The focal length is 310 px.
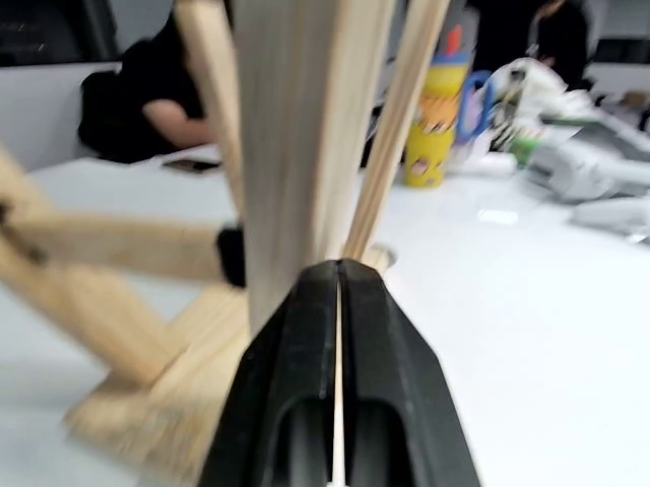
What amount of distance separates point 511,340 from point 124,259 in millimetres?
267

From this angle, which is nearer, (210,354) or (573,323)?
(210,354)

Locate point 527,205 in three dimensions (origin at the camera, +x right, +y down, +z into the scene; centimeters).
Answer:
(31.5, -8.6, 48.9)

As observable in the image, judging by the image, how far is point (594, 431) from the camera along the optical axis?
183 mm

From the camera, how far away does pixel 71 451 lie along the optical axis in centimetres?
17.4

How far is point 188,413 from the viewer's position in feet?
0.562

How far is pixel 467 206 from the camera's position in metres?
0.487

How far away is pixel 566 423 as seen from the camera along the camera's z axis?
7.40 inches

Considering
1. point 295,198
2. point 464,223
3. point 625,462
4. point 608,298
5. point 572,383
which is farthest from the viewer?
point 464,223

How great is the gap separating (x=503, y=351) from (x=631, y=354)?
0.097 metres

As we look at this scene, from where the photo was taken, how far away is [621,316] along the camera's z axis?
0.267 metres

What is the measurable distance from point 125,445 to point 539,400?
247mm

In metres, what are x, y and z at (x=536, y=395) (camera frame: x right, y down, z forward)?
(0.138, 0.090, 0.205)

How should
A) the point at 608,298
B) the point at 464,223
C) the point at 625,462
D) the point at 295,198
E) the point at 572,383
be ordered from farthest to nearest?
1. the point at 464,223
2. the point at 608,298
3. the point at 572,383
4. the point at 625,462
5. the point at 295,198

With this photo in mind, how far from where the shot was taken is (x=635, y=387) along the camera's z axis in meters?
0.207

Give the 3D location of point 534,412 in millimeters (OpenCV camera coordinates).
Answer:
(130, 96, 195)

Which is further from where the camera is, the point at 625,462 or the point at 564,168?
the point at 564,168

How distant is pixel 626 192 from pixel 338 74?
20.91 inches

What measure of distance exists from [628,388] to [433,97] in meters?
0.428

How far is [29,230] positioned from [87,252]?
0.027 m

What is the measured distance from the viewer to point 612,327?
0.257 m

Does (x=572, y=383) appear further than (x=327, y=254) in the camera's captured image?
Yes

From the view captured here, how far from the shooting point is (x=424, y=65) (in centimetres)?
9.9
